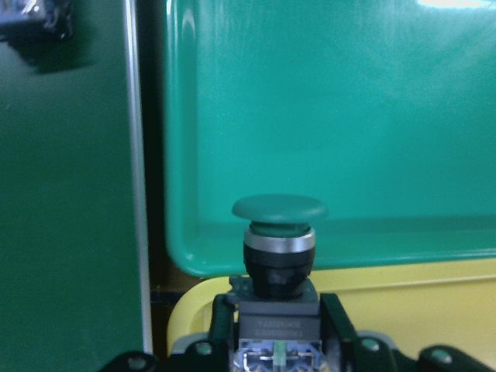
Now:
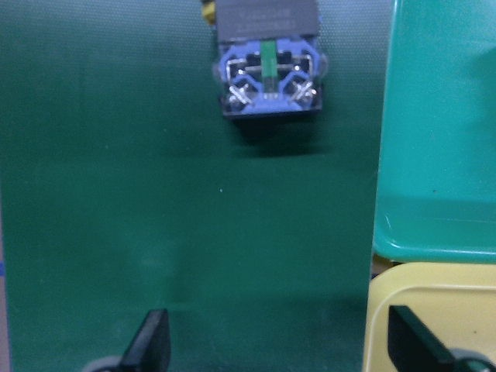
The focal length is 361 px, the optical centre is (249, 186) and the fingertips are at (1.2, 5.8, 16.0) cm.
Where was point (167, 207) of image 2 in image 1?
out of view
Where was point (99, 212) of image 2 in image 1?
out of view
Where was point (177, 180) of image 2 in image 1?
out of view
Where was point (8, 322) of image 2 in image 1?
out of view
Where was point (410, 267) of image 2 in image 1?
[213, 282]
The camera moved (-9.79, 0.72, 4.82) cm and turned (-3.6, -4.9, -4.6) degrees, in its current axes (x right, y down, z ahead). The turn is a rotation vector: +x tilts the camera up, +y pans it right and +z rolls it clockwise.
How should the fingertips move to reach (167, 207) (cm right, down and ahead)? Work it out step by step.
Same point in image 1: out of view, so can't triangulate
Estimated depth ≈ 14.2 cm
Right of the camera = (x − centre x) × depth ÷ focal length = (167 − 249) × 14.2 ÷ 361 = -3.2 cm
Down from the camera = (y − centre y) × depth ÷ focal length = (207 − 186) × 14.2 ÷ 361 = 0.8 cm
From the fingertips = (right, down, depth) − fingertips = (-3.2, 0.8, 14.2) − (1.2, 5.8, 16.0) = (-4.4, -5.0, -1.8) cm
Between the fingers? no
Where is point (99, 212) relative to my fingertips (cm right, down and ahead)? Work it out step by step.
Same point in image 1: out of view, so can't triangulate
Estimated depth ≈ 14.1 cm
Right of the camera = (x − centre x) × depth ÷ focal length = (99 − 249) × 14.1 ÷ 361 = -5.9 cm
Down from the camera = (y − centre y) × depth ÷ focal length = (212 − 186) × 14.1 ÷ 361 = 1.0 cm
From the fingertips = (right, down, depth) − fingertips = (-5.9, 1.0, 14.1) − (1.2, 5.8, 16.0) = (-7.1, -4.8, -1.9) cm
Between the fingers? no
